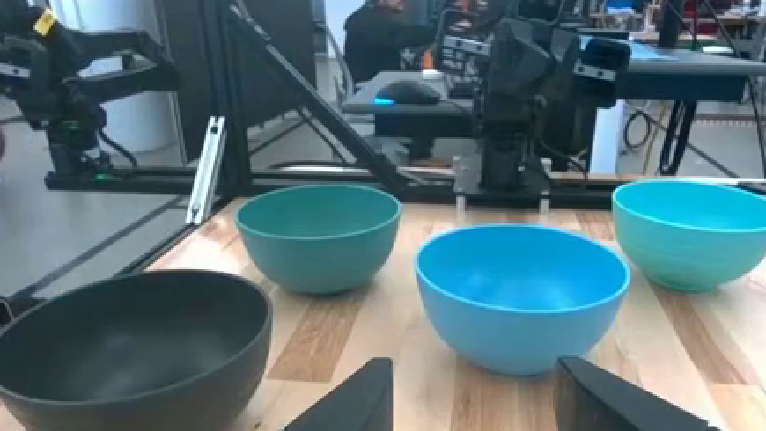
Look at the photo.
Input: Which direction and how far sideways to align the fingertips with the blue bowl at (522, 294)? (Unit: centimeters)
Output: It comes to 7.5 centimetres to the right.
Input: How far forward is the blue bowl, measured from the fingertips along where the gripper points? (Unit: centimeters)
Output: About 34.7 centimetres along the axis.
